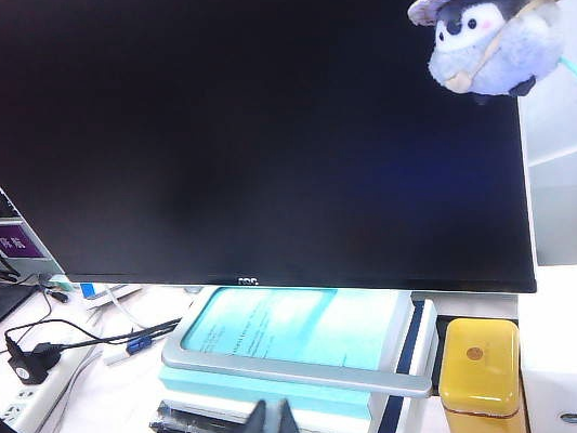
[request] Identify the one closer to the camera: the spot at 62,93 or the spot at 529,142.
a) the spot at 529,142
b) the spot at 62,93
[reply] b)
[request] Identify the one closer to the camera: the spot at 564,395 or the spot at 388,132.
a) the spot at 388,132
b) the spot at 564,395
[reply] a)
[request] Identify the one closer to the camera: the spot at 237,359 or the spot at 167,129.
a) the spot at 237,359
b) the spot at 167,129
[reply] b)
[request] Range to the spot at 432,189?
a) 72.4 cm
b) 34.7 cm
[reply] b)
[request] Give an estimate of the distance between the spot at 564,395 and the spot at 237,359.
a) 31.5 cm
b) 17.6 cm
c) 9.9 cm
d) 5.5 cm
[reply] a)
[request] What's the straight distance from the spot at 529,142 over to the spot at 388,132?
a) 29.3 cm
b) 64.0 cm
[reply] a)
